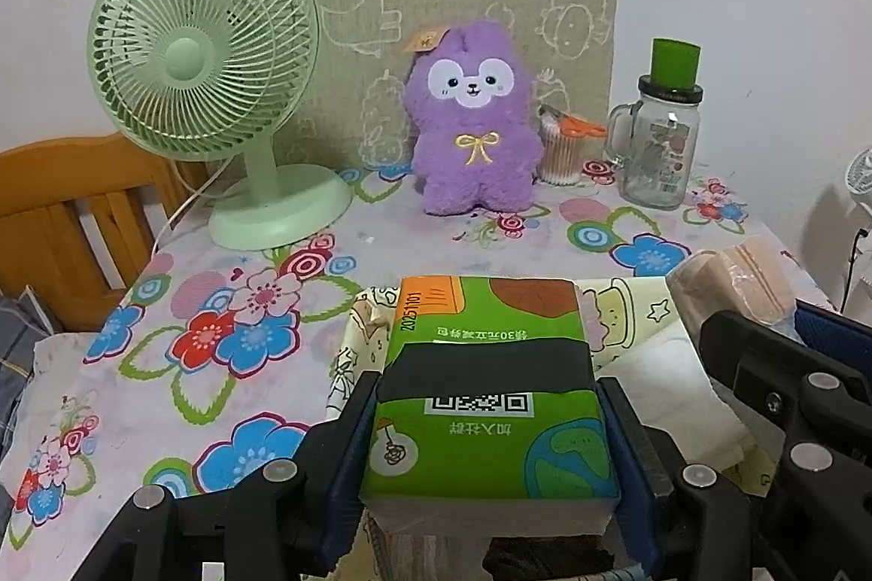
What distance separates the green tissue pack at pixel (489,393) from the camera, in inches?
4 inches
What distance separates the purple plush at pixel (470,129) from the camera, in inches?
18 inches
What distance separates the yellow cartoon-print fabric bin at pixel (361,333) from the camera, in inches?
8 inches
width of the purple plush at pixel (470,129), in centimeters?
13 centimeters
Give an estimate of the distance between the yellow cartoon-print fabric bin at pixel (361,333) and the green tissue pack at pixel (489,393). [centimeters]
12 centimeters
